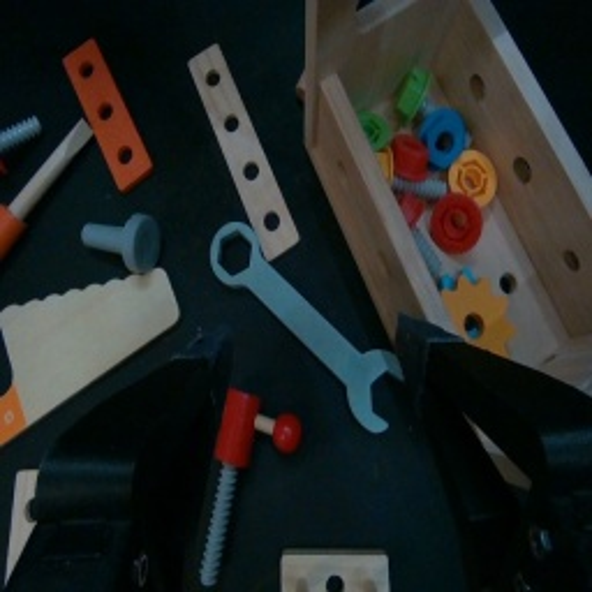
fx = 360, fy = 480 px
Q1. Which object, pixel (38, 100) or pixel (234, 565), has more distance to the camera?
A) pixel (38, 100)
B) pixel (234, 565)
A1. A) pixel (38, 100)

Q2. In this photo, does pixel (410, 424) lie less than 5.1 inches from the point the shot was taken from?
A) Yes
B) No
A2. B) No

Q3. In this picture, how far from the camera is pixel (45, 435)?
A) 4.8 inches
B) 19.0 inches
C) 9.6 inches
D) 37.7 inches
A3. C) 9.6 inches

Q4. Check whether the distance from the camera to pixel (290, 327) is below 21 inches.
A) No
B) Yes
A4. B) Yes

